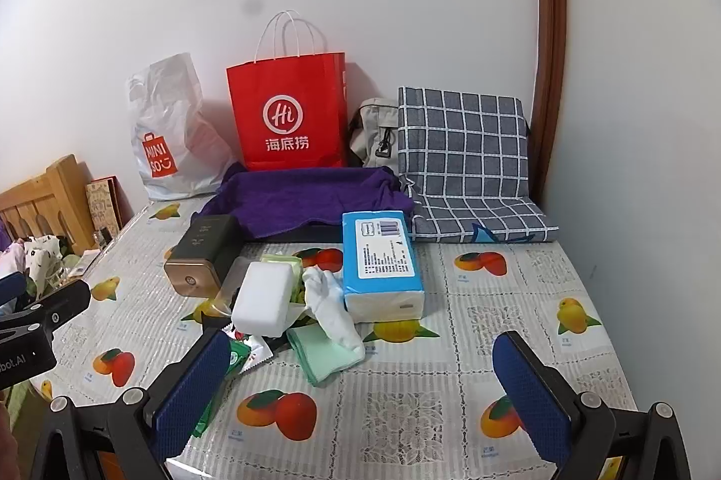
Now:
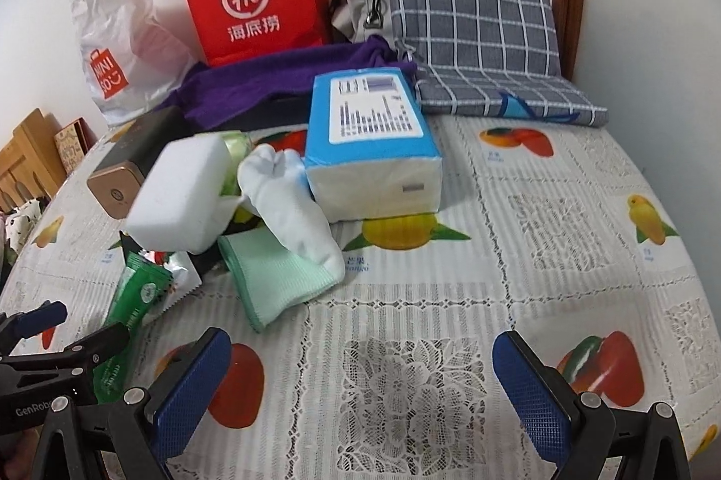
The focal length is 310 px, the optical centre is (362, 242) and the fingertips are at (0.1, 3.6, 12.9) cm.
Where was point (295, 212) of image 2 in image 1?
[339, 320]
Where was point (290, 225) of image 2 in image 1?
[336, 327]
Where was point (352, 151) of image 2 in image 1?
[372, 284]
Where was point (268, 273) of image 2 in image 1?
[320, 353]
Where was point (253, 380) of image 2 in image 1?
[310, 413]
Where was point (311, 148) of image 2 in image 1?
[348, 280]
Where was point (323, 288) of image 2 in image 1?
[352, 363]
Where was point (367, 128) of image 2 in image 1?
[381, 268]
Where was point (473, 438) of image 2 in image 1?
[436, 446]
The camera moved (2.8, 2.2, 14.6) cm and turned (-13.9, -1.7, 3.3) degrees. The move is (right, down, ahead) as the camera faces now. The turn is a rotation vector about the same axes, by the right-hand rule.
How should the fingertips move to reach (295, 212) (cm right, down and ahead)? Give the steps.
Match in image 1: (339, 320)
Lens distortion: small
Without the rotation = (339, 320) rotated by (13.9, 1.7, -3.3) degrees = (351, 244)
Shift in x = 351 - 295 = 56 px
Pixels from centre = 351 - 362 = -11 px
Depth = (focal length * move right - pixels from centre * move ahead) / shift = (310 * 2.8 - (-11) * 14.6) / 56 = (868 - (-160.6)) / 56 = 1028.6 / 56 = 18.4 cm
Right of the camera ~ -4.1 cm
Down from the camera ~ -1.9 cm
From the fingertips = (right, down, depth) - fingertips = (-4.1, -1.9, 18.4) - (0.1, 3.6, 12.9) = (-4.2, -5.5, 5.5) cm
Between the fingers? no
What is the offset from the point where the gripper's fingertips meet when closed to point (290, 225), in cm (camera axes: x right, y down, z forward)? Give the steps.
Match in image 1: (336, 327)
Lens distortion: small
Without the rotation = (336, 327) rotated by (13.9, 1.7, -3.3) degrees = (349, 251)
Shift in x = 349 - 290 = 59 px
Pixels from centre = 349 - 362 = -13 px
Depth = (focal length * move right - pixels from centre * move ahead) / shift = (310 * 2.8 - (-13) * 14.6) / 59 = (868 - (-189.8)) / 59 = 1057.8 / 59 = 17.9 cm
Right of the camera = (x - centre x) * depth / focal length = (290 - 362) * 17.9 / 310 = -4.2 cm
Down from the camera = (y - centre y) * depth / focal length = (225 - 242) * 17.9 / 310 = -1.0 cm
From the fingertips = (right, down, depth) - fingertips = (-4.2, -1.0, 17.9) - (0.1, 3.6, 12.9) = (-4.3, -4.6, 5.0) cm
Between the fingers? no
